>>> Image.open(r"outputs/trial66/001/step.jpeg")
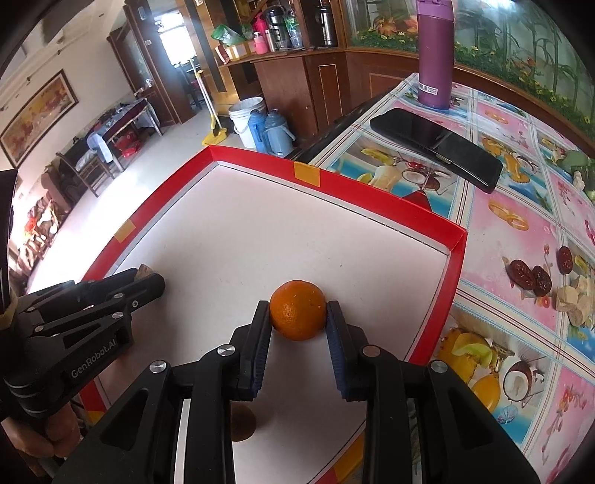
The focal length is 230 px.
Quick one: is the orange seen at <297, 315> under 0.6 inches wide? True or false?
False
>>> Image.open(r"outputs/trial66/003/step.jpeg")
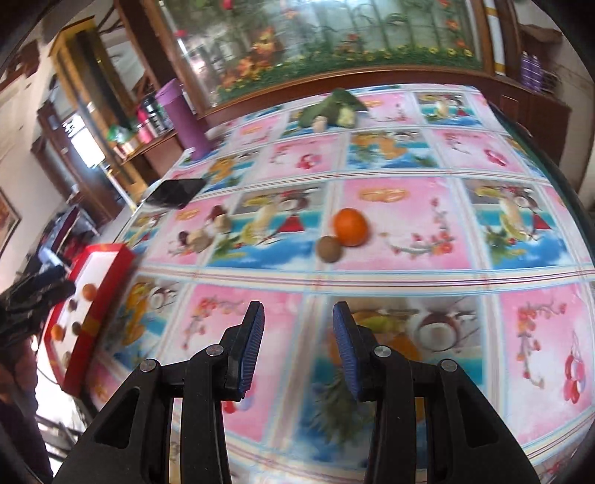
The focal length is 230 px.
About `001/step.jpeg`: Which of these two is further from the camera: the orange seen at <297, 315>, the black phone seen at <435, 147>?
Probably the black phone.
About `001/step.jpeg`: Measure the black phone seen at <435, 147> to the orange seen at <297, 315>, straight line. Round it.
My estimate is 9 inches.
